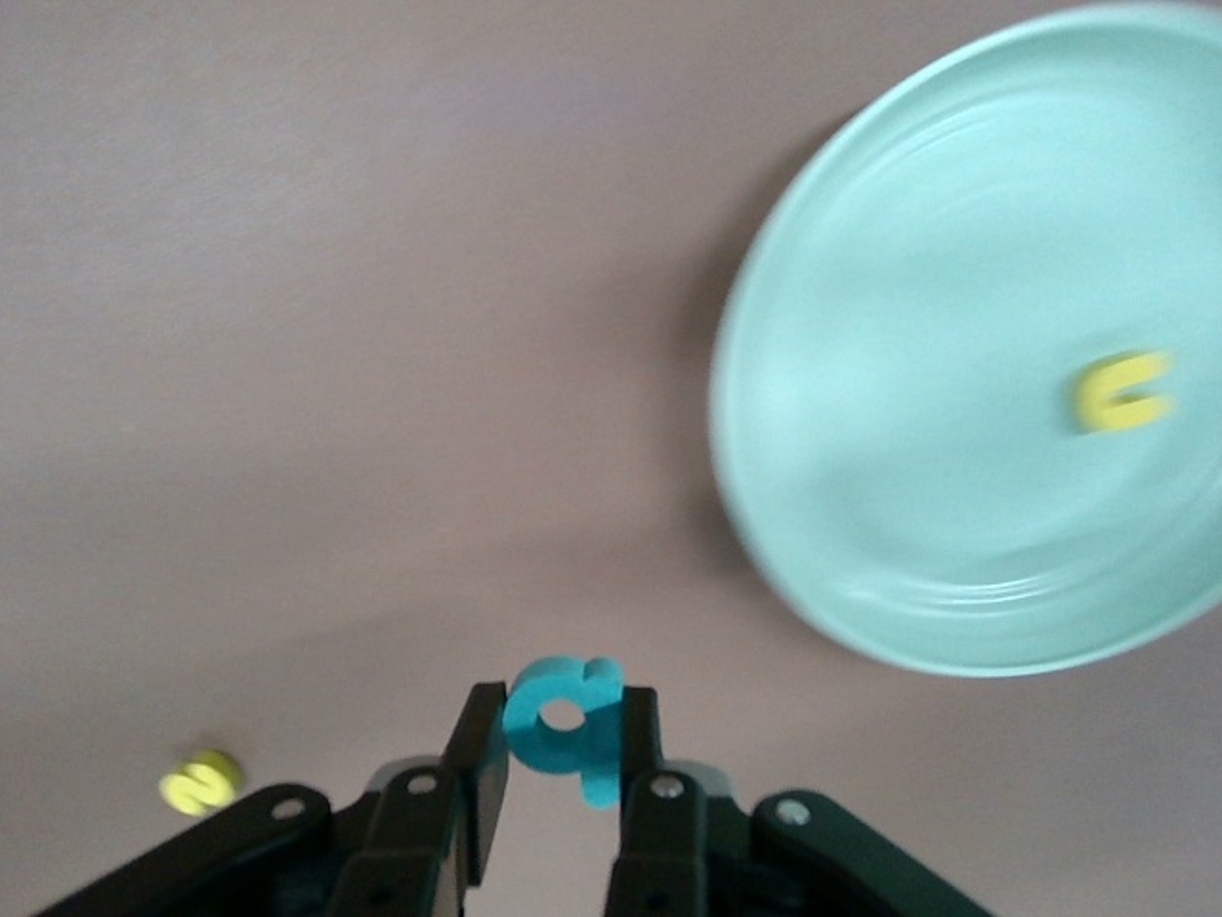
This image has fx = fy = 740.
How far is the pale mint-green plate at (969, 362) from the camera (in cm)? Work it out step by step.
Real span ≈ 19.1 cm
Opposite edges: (967, 46), (967, 673)
Span in the image = 673 − 46 = 627 px
Distance = focal length × real span / span in the image = 740 × 19.1 / 627 = 22.5 cm
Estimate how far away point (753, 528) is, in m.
0.23
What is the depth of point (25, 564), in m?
0.26
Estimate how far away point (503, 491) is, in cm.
25.0
